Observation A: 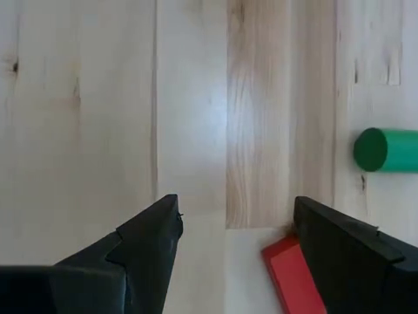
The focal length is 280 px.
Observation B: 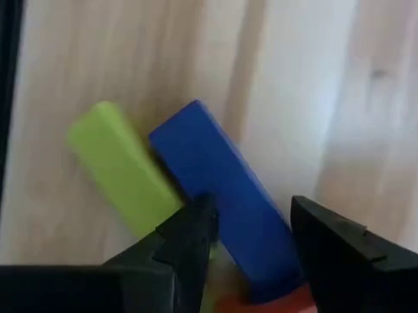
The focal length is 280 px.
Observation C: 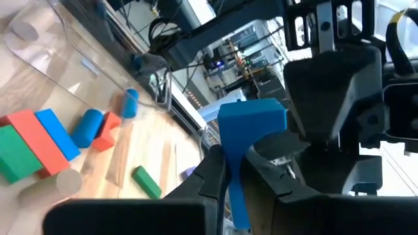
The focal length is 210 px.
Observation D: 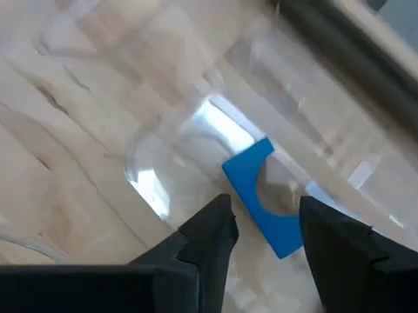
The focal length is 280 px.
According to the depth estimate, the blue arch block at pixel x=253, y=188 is 155 mm from the camera.
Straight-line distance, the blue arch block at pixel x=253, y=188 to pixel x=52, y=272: 126 mm.
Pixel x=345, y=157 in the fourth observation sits 181 mm from the camera.
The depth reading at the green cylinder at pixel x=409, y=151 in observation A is 174 mm.
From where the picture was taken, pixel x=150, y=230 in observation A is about 76 mm away.
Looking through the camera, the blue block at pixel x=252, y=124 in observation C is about 92 mm away.
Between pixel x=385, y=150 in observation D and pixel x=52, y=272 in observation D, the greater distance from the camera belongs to pixel x=385, y=150 in observation D.
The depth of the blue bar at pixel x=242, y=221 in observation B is 104 mm.
